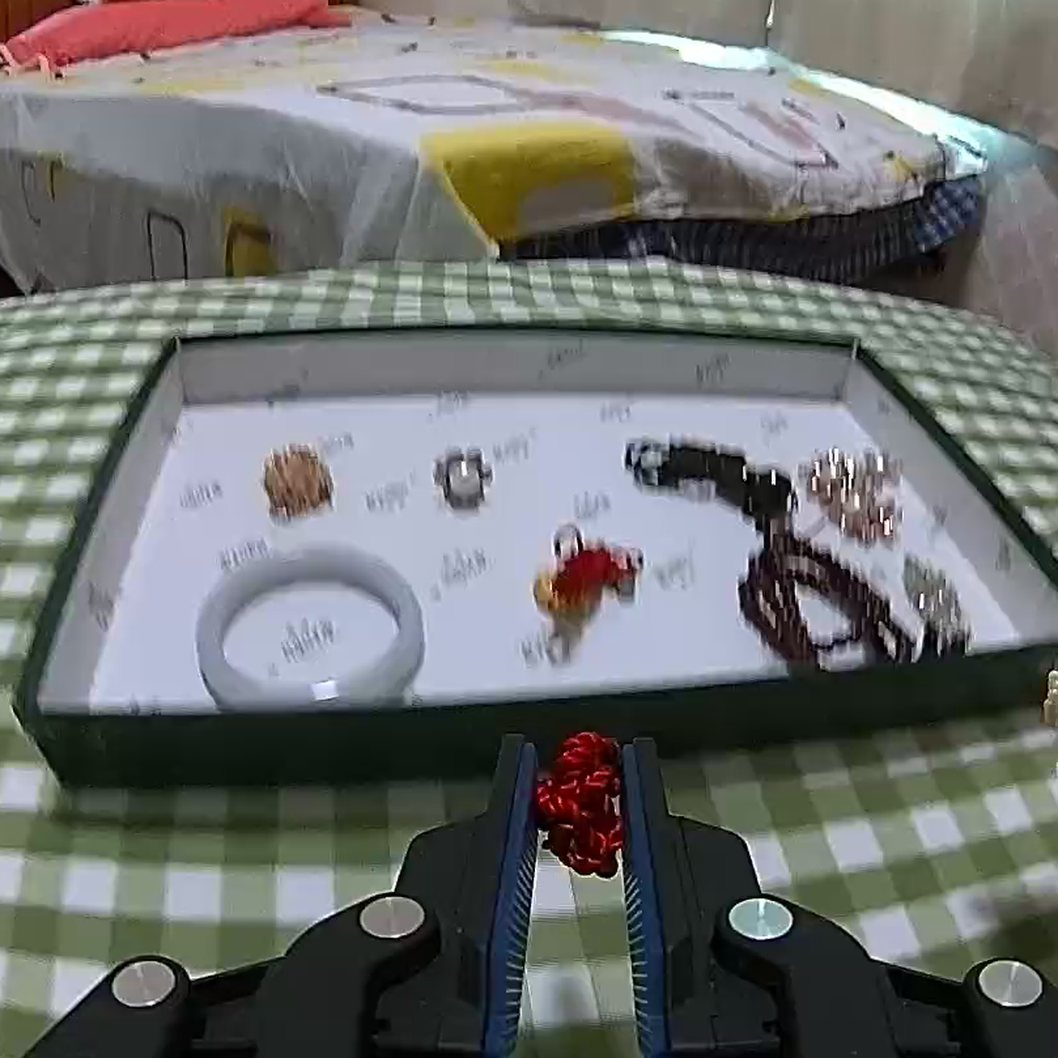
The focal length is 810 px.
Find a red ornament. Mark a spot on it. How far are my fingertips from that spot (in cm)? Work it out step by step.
Where the fingertips would meet: pixel (578, 775), depth: about 13.1 cm
Red ornament: pixel (582, 786), depth: about 11.7 cm
Ahead = object depth - fingertip depth = 11.7 - 13.1 = -1.4 cm
Right of the fingertips: about 0.1 cm
Down from the fingertips: about -0.2 cm
Total distance = sqrt(ahead^2 + right^2 + down^2) = sqrt((-1.4)^2 + 0.1^2 + (-0.2)^2) = 1.4 cm
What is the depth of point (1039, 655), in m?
0.225
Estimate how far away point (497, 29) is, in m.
1.744
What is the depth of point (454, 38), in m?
1.436
